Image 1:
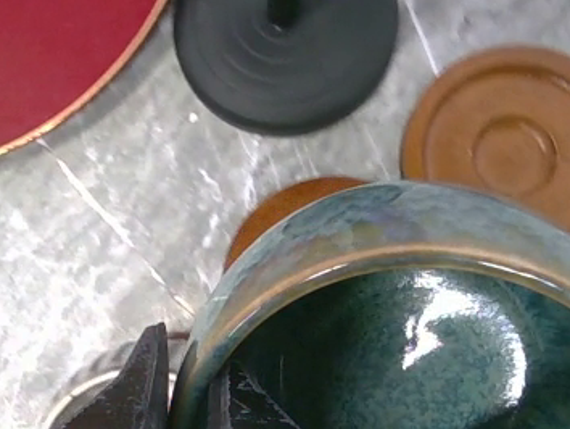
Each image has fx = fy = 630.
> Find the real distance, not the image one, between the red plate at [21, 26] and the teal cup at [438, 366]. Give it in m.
0.288 meters
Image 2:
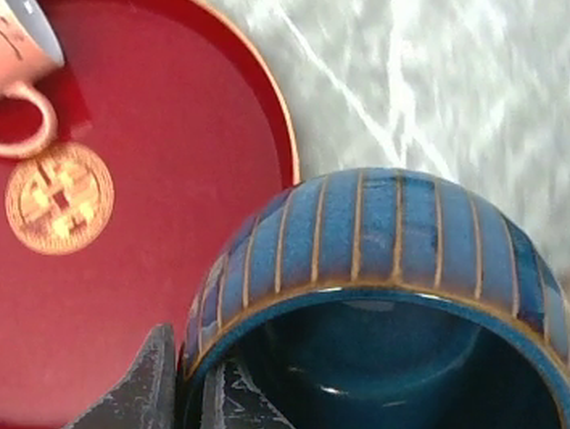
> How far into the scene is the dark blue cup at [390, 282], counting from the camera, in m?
0.104 meters
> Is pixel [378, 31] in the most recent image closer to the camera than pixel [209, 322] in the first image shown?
nope
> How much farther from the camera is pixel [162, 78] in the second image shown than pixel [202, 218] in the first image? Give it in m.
0.087 meters
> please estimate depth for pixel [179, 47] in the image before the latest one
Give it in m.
0.328 meters
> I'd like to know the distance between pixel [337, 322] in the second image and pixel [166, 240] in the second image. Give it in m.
0.241 meters
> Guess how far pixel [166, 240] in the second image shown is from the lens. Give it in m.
0.381 meters
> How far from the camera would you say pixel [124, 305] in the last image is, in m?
0.370 meters
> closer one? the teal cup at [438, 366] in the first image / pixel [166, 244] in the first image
the teal cup at [438, 366] in the first image
